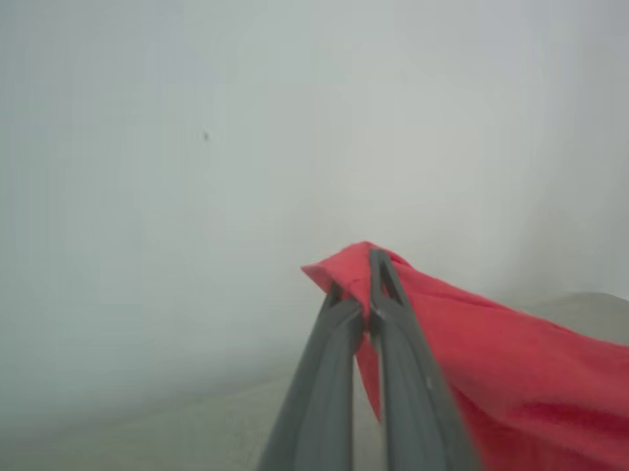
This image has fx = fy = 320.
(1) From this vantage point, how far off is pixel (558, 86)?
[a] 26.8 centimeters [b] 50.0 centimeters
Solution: [b] 50.0 centimeters
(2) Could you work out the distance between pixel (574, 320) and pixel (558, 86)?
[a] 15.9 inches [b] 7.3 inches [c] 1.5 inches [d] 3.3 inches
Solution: [a] 15.9 inches
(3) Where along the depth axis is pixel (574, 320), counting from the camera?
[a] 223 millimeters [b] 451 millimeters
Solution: [b] 451 millimeters
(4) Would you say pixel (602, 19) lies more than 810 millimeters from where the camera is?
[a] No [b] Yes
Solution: [a] No
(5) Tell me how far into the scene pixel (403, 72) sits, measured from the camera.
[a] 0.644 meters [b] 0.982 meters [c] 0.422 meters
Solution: [c] 0.422 meters
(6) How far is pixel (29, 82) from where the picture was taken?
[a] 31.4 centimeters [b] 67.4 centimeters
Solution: [a] 31.4 centimeters
